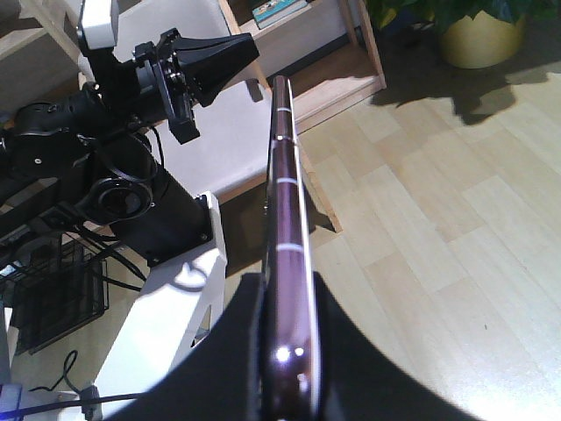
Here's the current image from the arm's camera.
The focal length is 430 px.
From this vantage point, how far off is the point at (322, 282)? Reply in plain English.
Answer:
It's about 0.11 meters away.
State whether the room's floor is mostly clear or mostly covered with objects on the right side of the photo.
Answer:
mostly clear
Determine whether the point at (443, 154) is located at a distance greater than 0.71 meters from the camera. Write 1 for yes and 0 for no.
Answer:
1
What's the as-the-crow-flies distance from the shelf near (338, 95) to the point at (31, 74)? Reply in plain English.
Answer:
My estimate is 1.16 meters.
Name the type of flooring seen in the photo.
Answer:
light wood-look flooring
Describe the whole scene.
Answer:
The view is tilted and looks down into an indoor room, with a long, shiny, dark purplish object running up the middle. Black robotic equipment with cables is on the left near white furniture. A leafy green plant in a yellowish pot stands at the top right.
